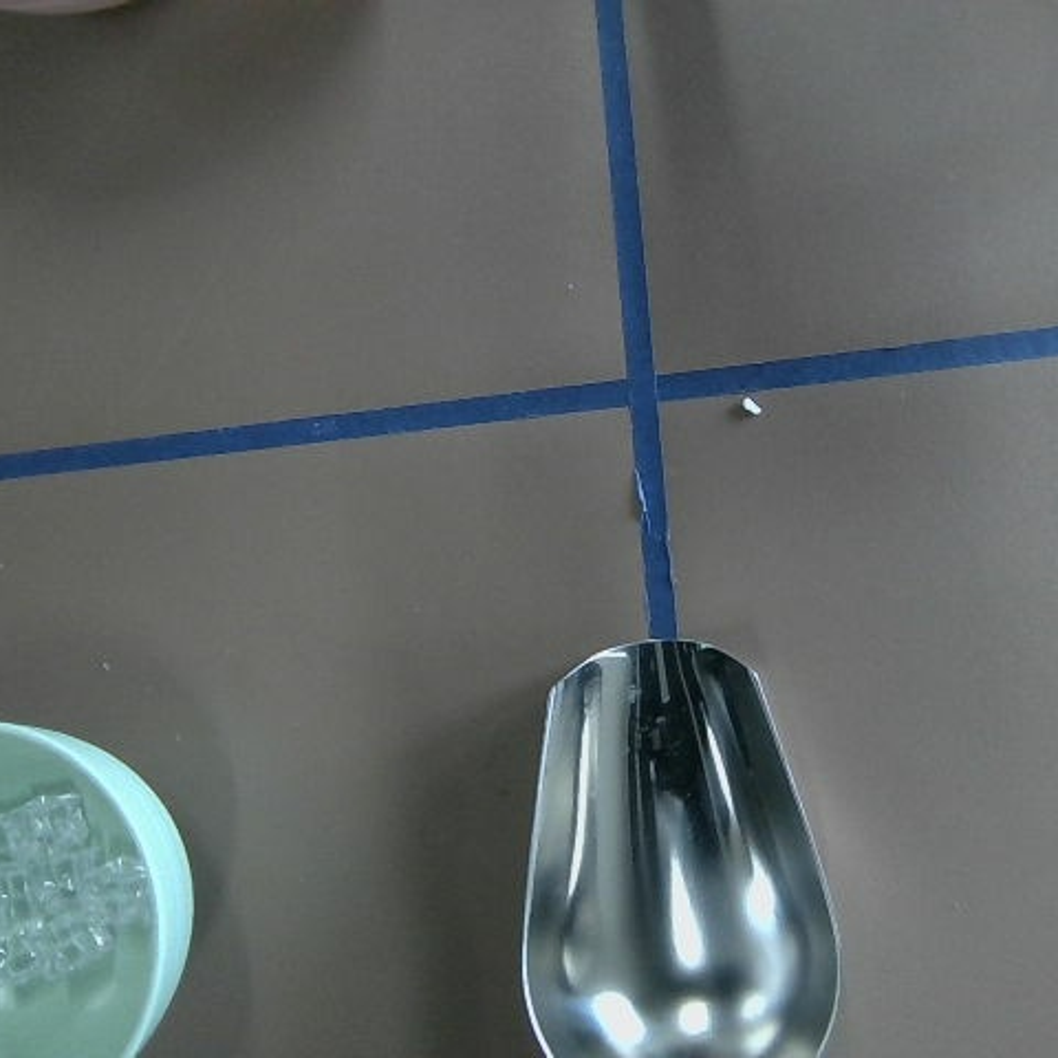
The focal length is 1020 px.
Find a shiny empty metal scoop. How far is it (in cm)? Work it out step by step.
Position in the image: (679, 858)
Edges: (530, 848), (814, 848)
Size in pixels = 814 - 530 = 284 px
True size ~ 9.1 cm
Depth = focal length * true size / size in pixels = 1020 * 9.1 / 284 = 32.7 cm
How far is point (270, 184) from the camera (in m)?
0.393
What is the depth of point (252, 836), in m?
0.376
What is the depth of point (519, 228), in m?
0.378
